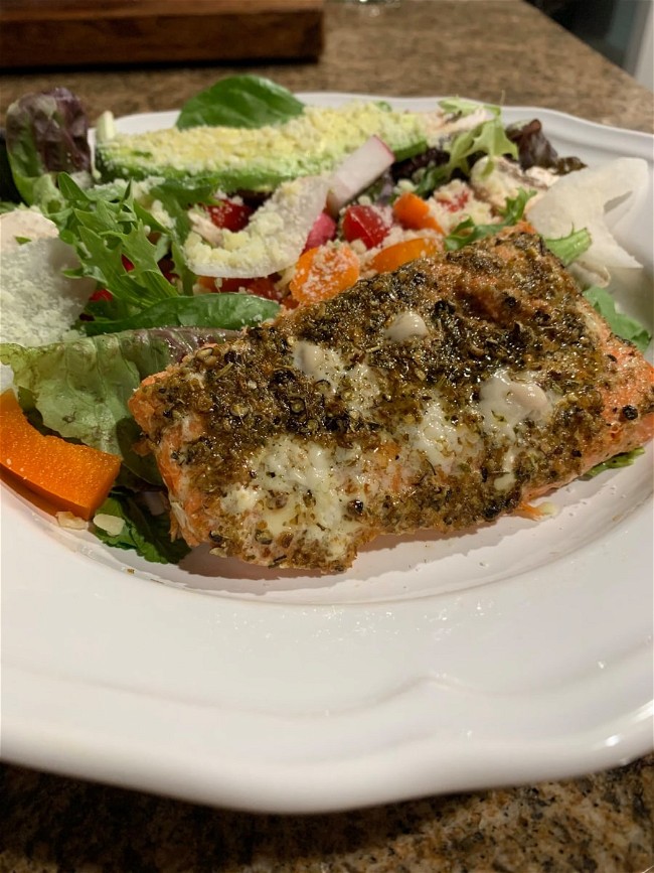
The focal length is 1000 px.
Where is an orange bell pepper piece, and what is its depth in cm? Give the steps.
Position in the image: (324, 273)
Edges: (291, 292), (355, 255)
Span in pixels = √((355 - 291)² + (292 - 255)²) = 74 px
True span ≈ 2.4 cm
Depth = focal length × true span / span in pixels = 1000 × 2.4 / 74 = 32.4 cm
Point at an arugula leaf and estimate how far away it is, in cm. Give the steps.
Position in the image: (193, 314)
Edges: (80, 324), (278, 304)
Span in pixels = √((278 - 80)² + (324 - 304)²) = 199 px
True span ≈ 5.9 cm
Depth = focal length × true span / span in pixels = 1000 × 5.9 / 199 = 29.6 cm
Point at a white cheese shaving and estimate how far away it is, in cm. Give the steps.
Position in the image: (263, 235)
Edges: (198, 275), (328, 187)
Span in pixels = √((328 - 198)² + (275 - 187)²) = 157 px
True span ≈ 5.1 cm
Depth = focal length × true span / span in pixels = 1000 × 5.1 / 157 = 32.5 cm
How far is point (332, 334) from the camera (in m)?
0.265
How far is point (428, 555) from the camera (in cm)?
27.4
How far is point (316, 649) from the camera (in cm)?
23.5
